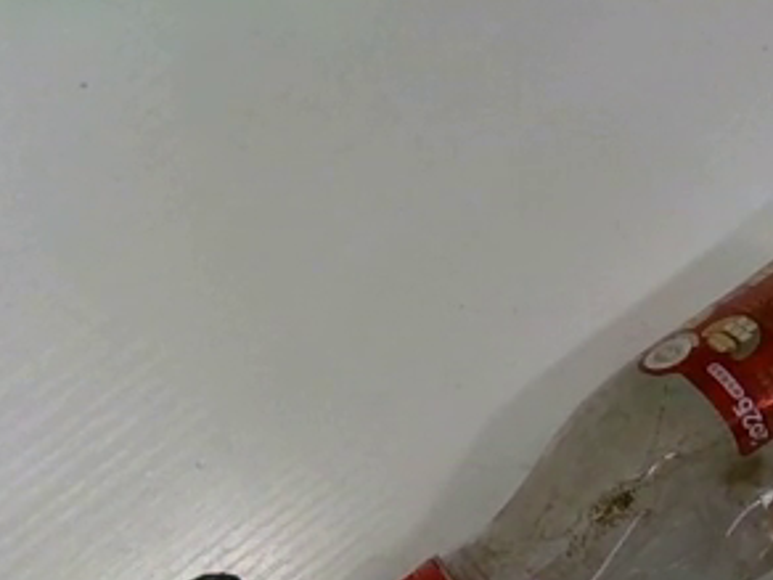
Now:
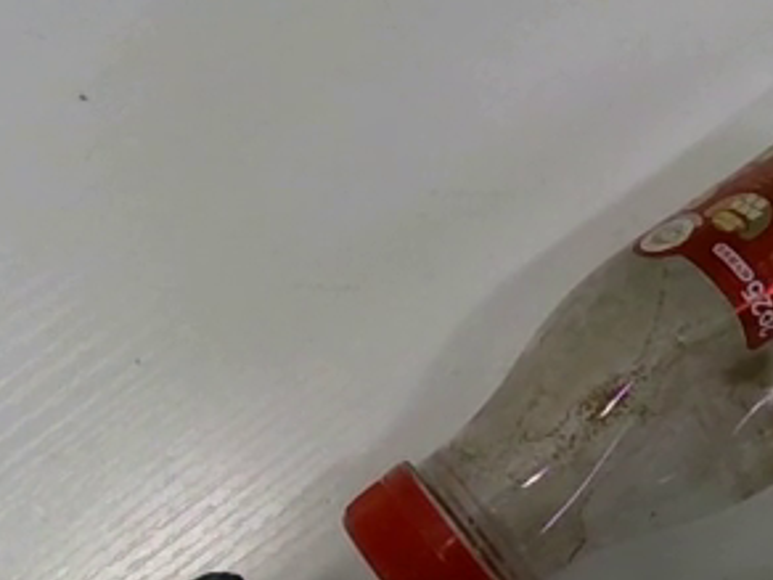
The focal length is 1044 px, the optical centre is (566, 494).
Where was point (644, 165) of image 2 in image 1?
[651, 279]
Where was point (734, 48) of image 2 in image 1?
[732, 172]
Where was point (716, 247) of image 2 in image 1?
[710, 367]
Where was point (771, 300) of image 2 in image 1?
[760, 414]
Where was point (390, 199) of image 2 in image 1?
[422, 316]
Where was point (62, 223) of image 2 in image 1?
[133, 343]
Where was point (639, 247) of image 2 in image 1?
[643, 364]
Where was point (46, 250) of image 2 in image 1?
[119, 367]
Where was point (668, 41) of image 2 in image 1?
[672, 167]
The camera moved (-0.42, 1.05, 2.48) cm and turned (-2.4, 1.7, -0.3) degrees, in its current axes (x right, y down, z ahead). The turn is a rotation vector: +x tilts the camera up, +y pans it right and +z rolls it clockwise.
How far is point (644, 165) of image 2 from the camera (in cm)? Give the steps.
Same point in image 1: (651, 279)
Lens distortion: small
Without the rotation = (651, 279) rotated by (2.4, -1.7, 0.3) degrees = (622, 234)
Disparity in y = 234 - 165 = 69 px
Pixels from centre = 234 - 494 = -260 px
Depth = (focal length · move down - pixels from centre · move ahead) / disparity = (1044 · 1.05 - (-260) · 2.48) / 69 = (1096.2 - (-644.8)) / 69 = 1741 / 69 = 25.2 cm
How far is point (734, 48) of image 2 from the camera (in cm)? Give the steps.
Same point in image 1: (732, 172)
Lens distortion: small
Without the rotation = (732, 172) rotated by (2.4, -1.7, 0.3) degrees = (704, 126)
Disparity in y = 126 - 48 = 78 px
Pixels from centre = 126 - 494 = -368 px
Depth = (focal length · move down - pixels from centre · move ahead) / disparity = (1044 · 1.05 - (-368) · 2.48) / 78 = (1096.2 - (-912.64)) / 78 = 2008.84 / 78 = 25.8 cm
